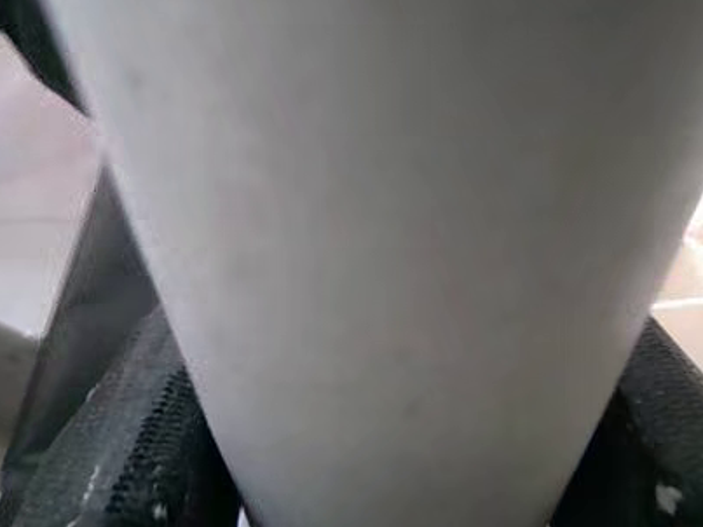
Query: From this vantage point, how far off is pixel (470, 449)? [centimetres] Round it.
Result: 6 centimeters
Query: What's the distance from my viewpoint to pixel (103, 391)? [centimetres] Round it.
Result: 7 centimeters
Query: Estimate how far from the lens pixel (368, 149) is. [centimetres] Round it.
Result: 5 centimeters
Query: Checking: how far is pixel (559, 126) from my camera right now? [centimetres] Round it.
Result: 4 centimeters
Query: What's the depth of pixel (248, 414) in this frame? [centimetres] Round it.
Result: 6 centimeters
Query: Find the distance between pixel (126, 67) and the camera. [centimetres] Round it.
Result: 5 centimeters
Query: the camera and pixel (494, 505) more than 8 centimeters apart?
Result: no
